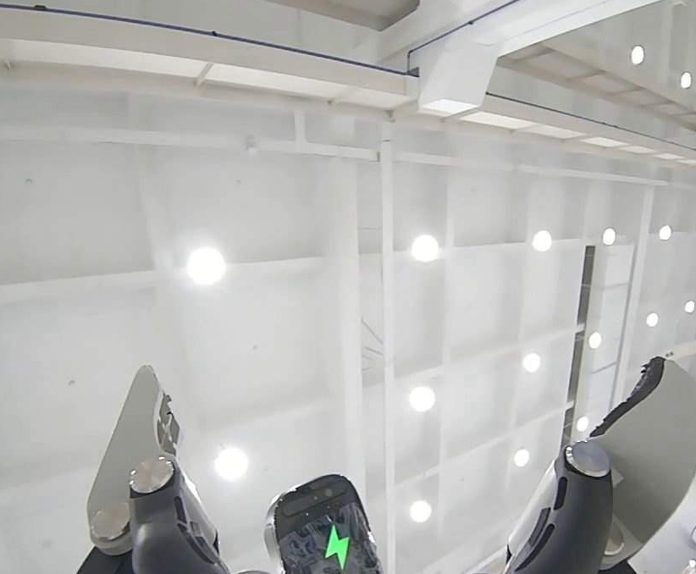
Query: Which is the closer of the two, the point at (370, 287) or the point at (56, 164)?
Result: the point at (56, 164)
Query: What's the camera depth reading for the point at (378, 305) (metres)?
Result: around 3.79 meters
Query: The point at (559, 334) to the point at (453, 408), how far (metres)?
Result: around 1.70 meters
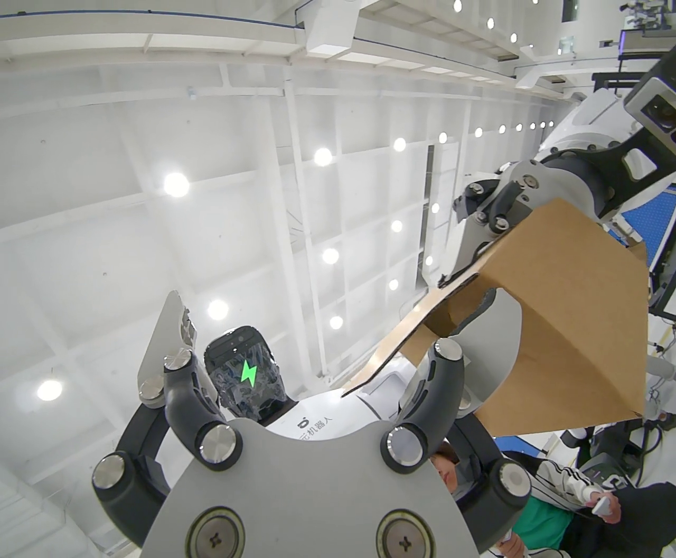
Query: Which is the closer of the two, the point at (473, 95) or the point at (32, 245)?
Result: the point at (32, 245)
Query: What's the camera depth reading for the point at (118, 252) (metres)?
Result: around 3.01 meters
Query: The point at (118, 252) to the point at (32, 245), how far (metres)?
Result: around 0.79 meters
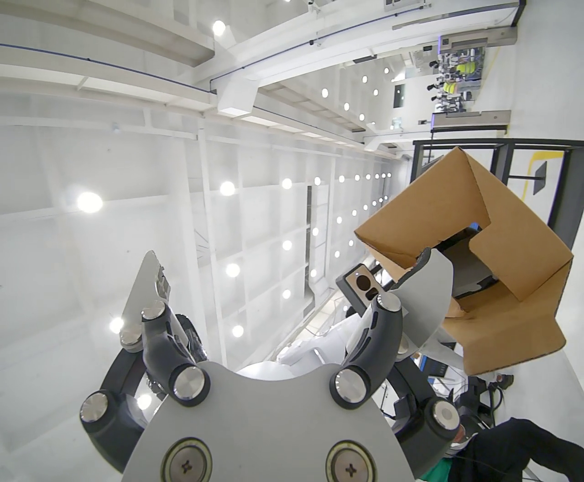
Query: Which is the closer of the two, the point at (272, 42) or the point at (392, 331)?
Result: the point at (392, 331)
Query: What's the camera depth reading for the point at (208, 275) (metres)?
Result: around 3.82 meters
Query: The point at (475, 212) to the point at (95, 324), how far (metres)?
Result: around 3.95 meters
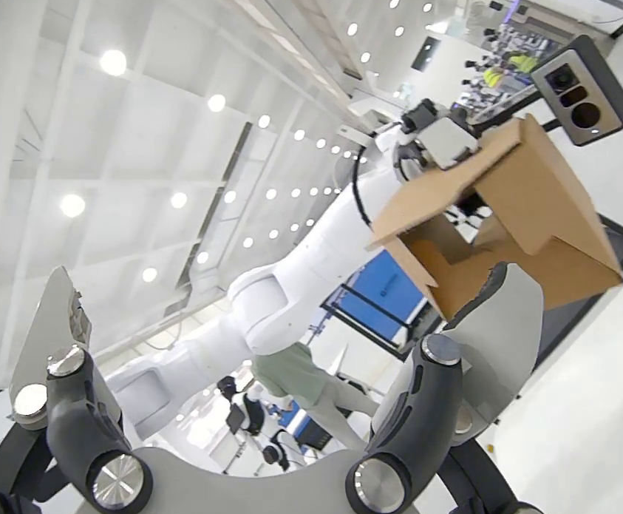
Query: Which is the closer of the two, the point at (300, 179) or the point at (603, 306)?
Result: the point at (603, 306)
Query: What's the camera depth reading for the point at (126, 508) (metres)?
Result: around 0.05 meters
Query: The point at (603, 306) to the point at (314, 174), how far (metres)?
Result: around 6.87 meters
